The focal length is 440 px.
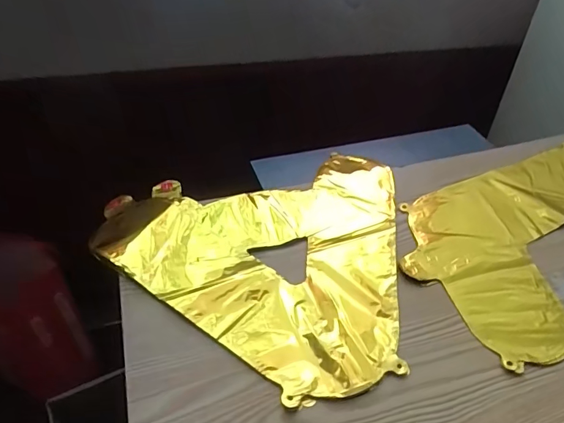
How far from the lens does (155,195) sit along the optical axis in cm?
59.6

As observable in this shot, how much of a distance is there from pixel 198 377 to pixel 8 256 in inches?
34.43

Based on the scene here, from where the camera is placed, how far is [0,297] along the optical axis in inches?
41.73

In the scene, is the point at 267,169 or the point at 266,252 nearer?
the point at 266,252

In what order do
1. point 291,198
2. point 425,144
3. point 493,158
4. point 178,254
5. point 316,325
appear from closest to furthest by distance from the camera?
point 316,325 → point 178,254 → point 291,198 → point 493,158 → point 425,144

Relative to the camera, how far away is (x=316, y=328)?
1.429ft

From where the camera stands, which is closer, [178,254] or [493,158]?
[178,254]

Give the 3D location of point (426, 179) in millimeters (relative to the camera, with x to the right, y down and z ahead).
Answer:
(210, -47, 631)

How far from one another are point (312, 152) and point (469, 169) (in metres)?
0.243

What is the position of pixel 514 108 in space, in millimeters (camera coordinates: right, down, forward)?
(605, -269, 1123)

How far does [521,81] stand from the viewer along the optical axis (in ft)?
3.545

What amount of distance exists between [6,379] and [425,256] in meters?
1.013

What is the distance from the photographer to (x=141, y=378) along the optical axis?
397 mm

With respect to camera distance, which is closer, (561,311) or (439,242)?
(561,311)

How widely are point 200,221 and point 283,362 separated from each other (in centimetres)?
21.3

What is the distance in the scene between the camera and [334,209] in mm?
562

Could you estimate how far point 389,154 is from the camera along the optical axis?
2.464ft

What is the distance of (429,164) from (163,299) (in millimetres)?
429

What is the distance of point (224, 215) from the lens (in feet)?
1.812

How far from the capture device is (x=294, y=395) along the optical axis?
0.383 meters

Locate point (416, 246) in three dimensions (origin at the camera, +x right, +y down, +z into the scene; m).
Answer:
(0.165, 0.043, 0.528)

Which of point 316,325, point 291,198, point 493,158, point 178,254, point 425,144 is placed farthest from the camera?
point 425,144

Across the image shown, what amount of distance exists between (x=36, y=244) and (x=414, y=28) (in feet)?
3.752
